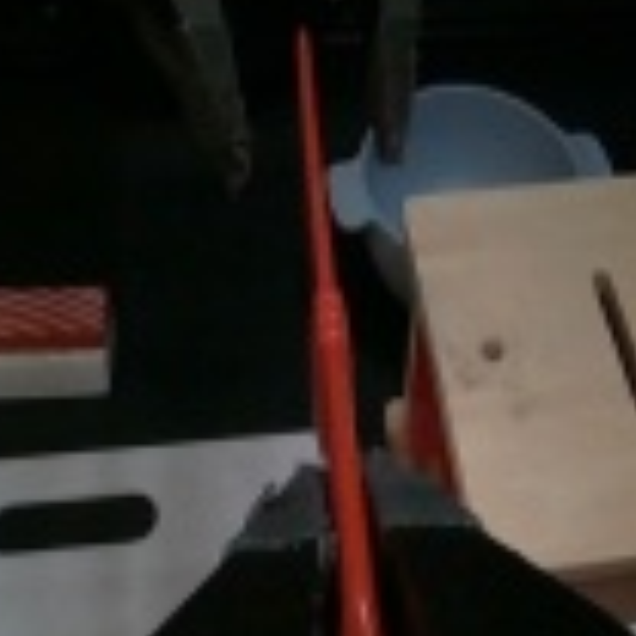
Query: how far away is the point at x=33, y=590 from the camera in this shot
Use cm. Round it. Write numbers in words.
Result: forty-three centimetres
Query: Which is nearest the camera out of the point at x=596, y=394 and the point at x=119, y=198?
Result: the point at x=596, y=394
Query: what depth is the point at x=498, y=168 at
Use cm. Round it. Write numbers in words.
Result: fifty-seven centimetres
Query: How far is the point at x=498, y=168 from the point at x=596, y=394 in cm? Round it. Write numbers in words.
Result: twenty-two centimetres
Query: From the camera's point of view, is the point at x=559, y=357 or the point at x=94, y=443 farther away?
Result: the point at x=94, y=443
